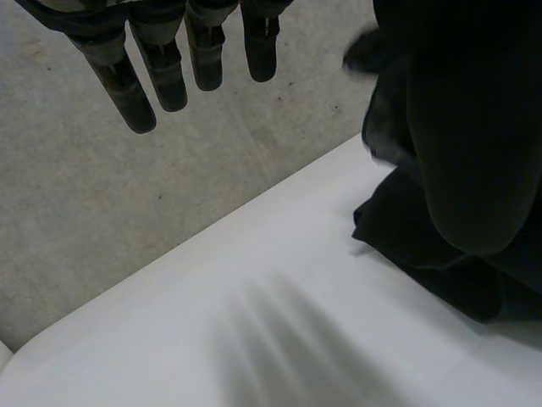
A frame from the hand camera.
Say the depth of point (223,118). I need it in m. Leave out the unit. 0.658
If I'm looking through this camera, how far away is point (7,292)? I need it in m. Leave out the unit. 0.576
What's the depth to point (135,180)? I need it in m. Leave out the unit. 0.620
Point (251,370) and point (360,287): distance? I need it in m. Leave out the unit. 0.111
